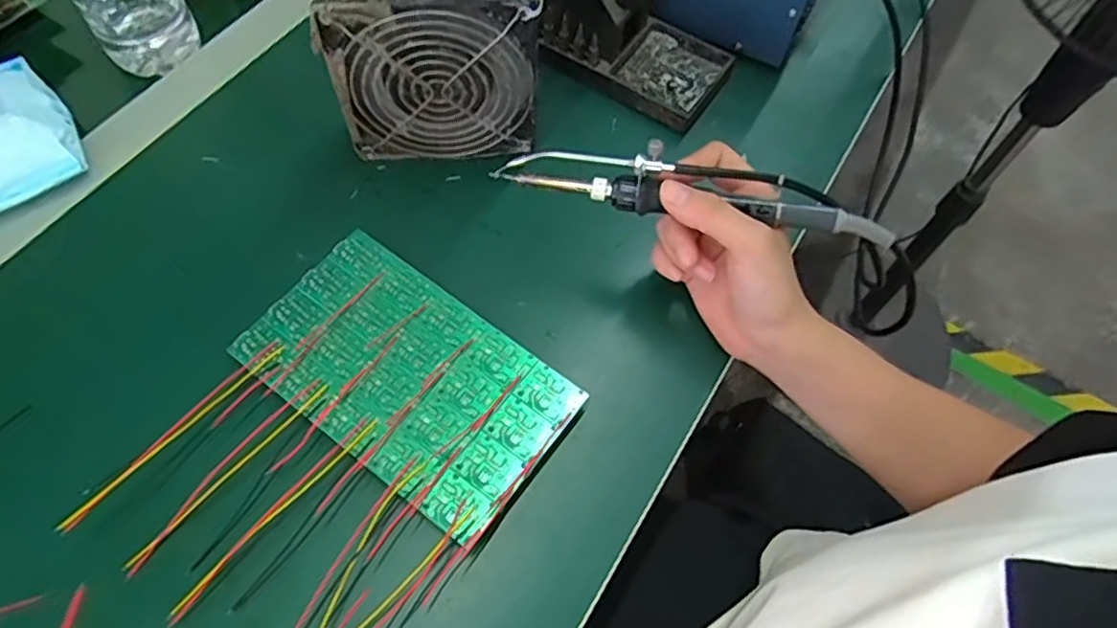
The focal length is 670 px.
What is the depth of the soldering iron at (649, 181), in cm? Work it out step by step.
Edges: (489, 173), (890, 231)
Physical span across the view ≈ 21.5 cm
Span in the image = √((890 − 489)² + (231 − 173)²) = 405 px
Distance from the camera = focal length × physical span / span in the image = 670 × 21.5 / 405 = 35.6 cm
